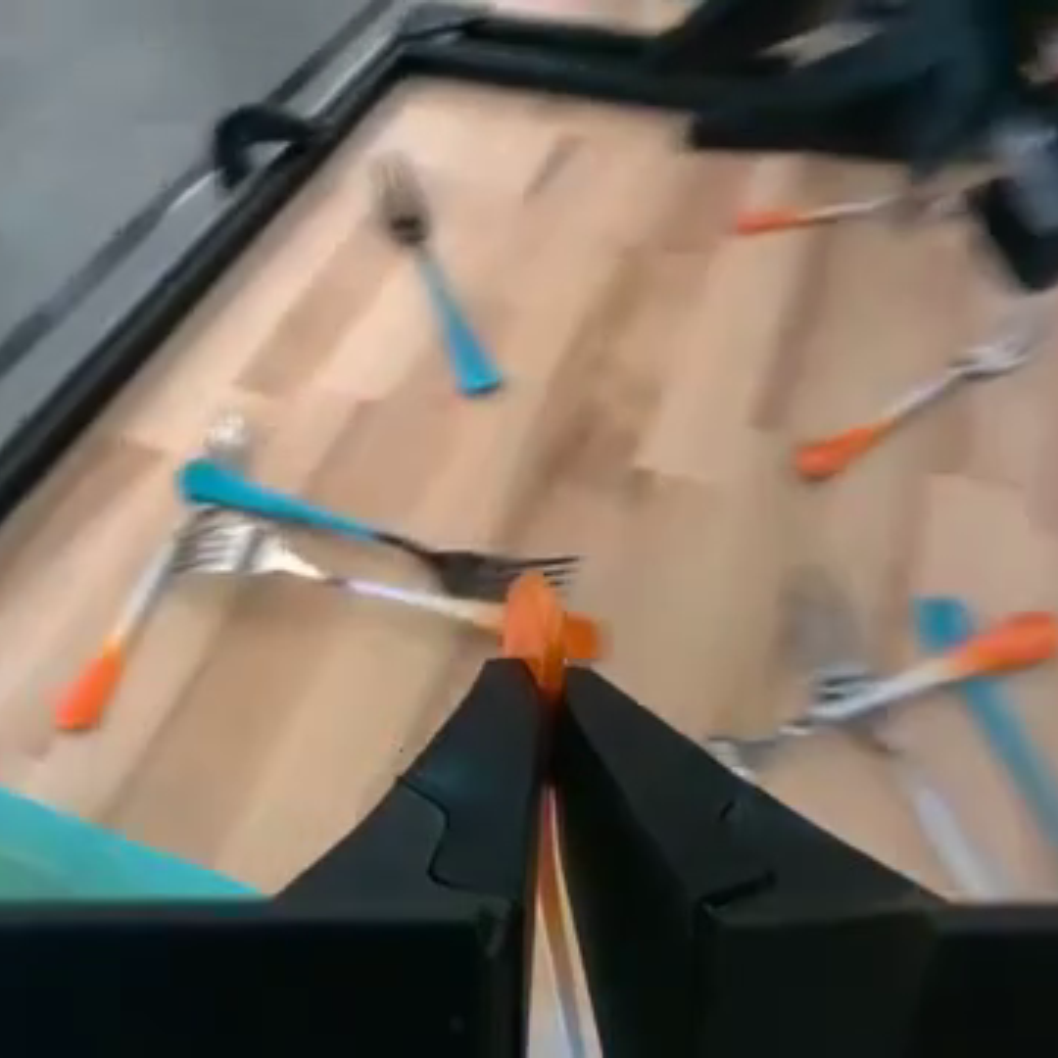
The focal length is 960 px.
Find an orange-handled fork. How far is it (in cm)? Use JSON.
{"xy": [1021, 642], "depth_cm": 38.0}
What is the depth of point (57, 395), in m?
0.490
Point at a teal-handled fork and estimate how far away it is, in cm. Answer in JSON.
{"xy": [471, 574], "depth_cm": 42.0}
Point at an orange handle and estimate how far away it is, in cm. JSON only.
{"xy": [92, 689], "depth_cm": 39.8}
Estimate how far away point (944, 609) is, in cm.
39.7
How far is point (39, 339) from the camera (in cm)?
188.3
